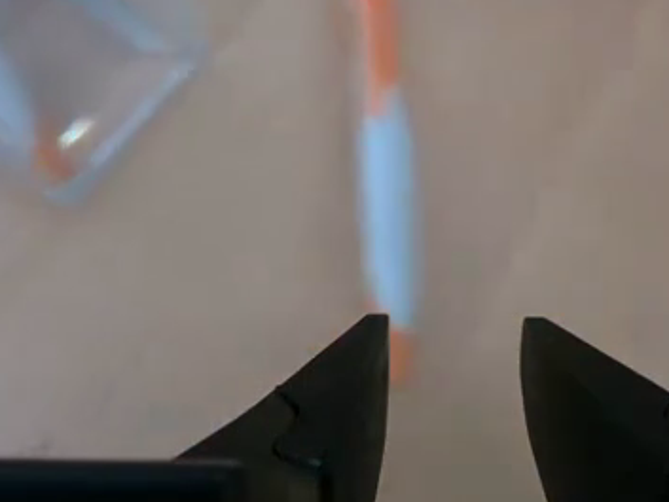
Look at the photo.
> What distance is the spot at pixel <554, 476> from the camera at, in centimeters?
8.6 cm.
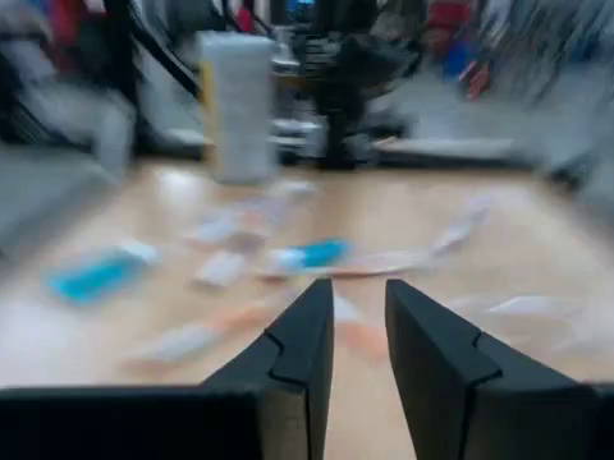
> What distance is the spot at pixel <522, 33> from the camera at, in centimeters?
468.7 cm.
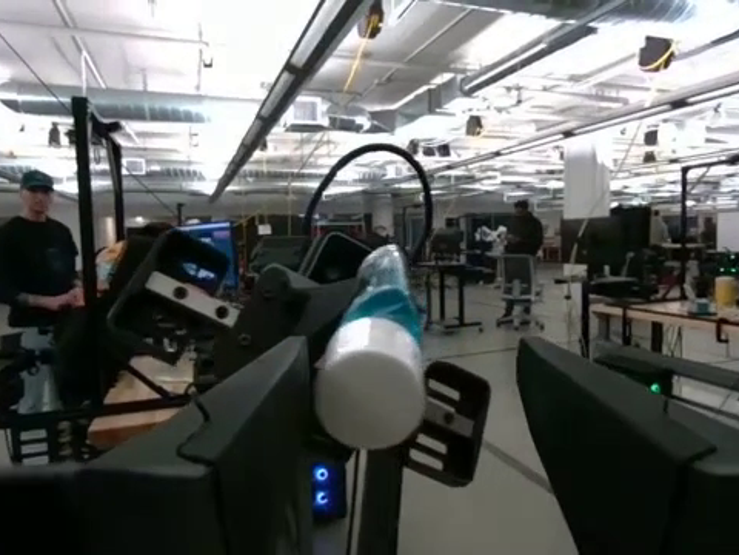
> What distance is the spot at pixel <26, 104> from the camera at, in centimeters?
443.9 cm.
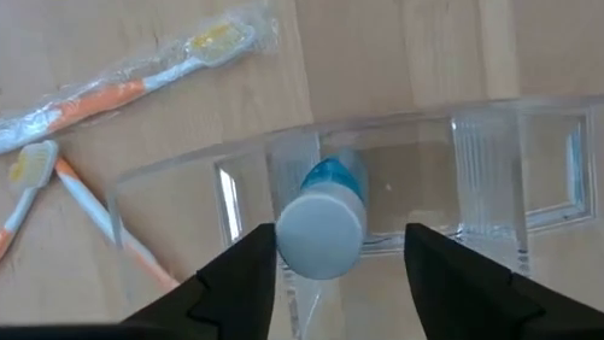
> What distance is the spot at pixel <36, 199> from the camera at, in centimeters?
22.3 cm.
